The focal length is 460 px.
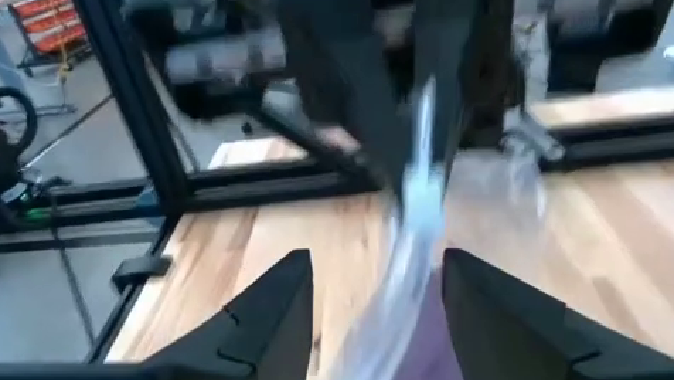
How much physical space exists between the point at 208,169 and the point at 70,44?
13.631 feet

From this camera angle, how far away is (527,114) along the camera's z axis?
59.5 cm

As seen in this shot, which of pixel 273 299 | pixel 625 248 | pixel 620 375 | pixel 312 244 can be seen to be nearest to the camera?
pixel 620 375

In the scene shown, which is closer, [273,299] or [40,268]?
[273,299]

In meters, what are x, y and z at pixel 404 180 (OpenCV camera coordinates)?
(0.017, -0.002, 0.116)

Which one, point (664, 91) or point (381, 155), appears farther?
point (664, 91)

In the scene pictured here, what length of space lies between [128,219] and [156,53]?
0.447 metres

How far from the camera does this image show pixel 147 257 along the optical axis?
486mm

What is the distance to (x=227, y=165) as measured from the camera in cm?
60.6

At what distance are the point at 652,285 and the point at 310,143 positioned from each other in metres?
0.337

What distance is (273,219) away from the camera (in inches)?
20.52

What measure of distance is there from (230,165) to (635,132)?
1.591 ft

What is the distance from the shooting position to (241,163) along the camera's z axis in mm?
602

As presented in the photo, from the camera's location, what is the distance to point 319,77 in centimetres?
15.8

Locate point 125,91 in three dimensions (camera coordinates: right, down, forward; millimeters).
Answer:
(-220, -102, 482)

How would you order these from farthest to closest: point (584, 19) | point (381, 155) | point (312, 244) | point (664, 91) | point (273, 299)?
point (664, 91) > point (312, 244) > point (584, 19) > point (381, 155) > point (273, 299)

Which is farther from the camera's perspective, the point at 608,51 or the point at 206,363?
the point at 608,51

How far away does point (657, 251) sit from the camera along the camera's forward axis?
15.18 inches

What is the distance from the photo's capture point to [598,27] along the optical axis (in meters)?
0.176

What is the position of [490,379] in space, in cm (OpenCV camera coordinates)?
(2.7, 3.4, 8.1)

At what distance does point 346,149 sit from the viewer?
52.0 cm

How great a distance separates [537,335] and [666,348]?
0.324 meters

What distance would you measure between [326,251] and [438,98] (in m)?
0.348
